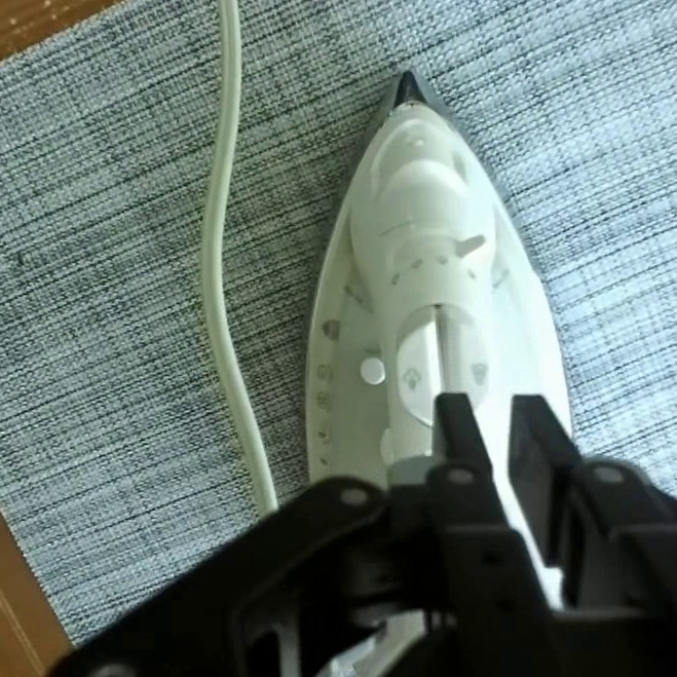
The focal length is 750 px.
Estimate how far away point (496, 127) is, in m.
0.318
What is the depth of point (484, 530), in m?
0.104
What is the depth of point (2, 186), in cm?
33.2
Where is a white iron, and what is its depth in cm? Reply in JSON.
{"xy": [431, 317], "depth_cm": 21.5}
